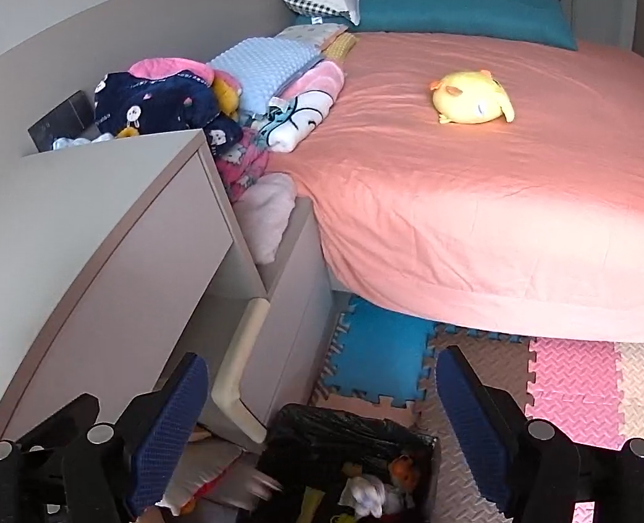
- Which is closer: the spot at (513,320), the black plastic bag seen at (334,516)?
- Looks like the black plastic bag seen at (334,516).
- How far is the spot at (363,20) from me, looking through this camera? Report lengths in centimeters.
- Roughly 153.3 centimeters from the viewpoint.
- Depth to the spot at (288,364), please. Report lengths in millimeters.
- It's roughly 769 millimeters from the lens.
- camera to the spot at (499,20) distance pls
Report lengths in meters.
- It's roughly 1.360 meters from the lens.
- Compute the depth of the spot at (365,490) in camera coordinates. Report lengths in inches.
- I'd estimate 28.1 inches.
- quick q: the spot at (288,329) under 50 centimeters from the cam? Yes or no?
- No.
